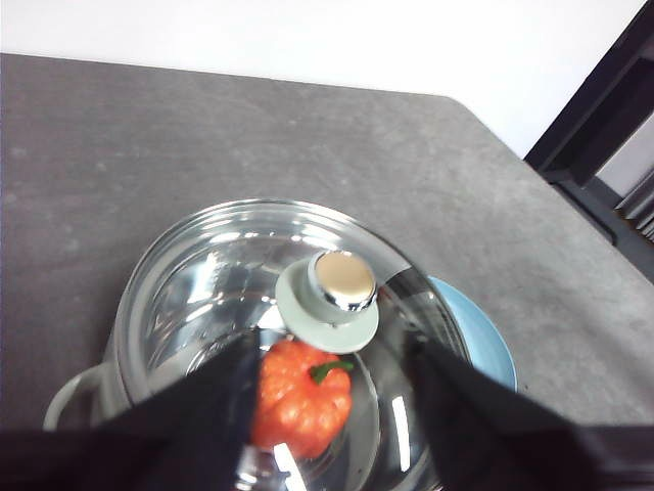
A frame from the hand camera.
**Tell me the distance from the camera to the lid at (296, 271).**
29.1 centimeters

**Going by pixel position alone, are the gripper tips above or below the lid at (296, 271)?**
below

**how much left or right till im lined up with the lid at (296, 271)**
2.5 centimeters to the left

